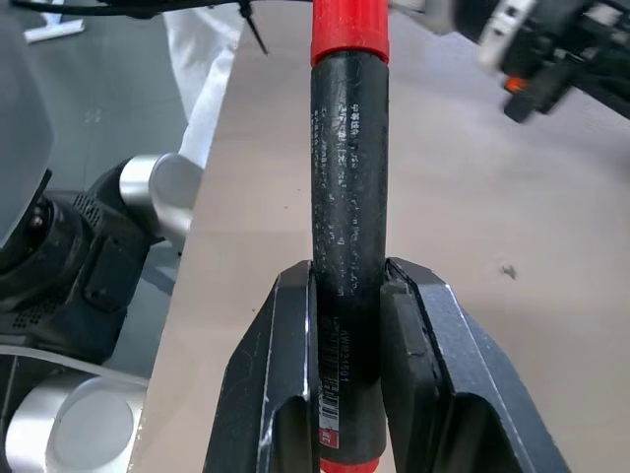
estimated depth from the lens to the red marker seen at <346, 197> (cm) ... 8
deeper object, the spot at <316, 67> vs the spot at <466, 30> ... spot at <466, 30>
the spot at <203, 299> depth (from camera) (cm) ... 21
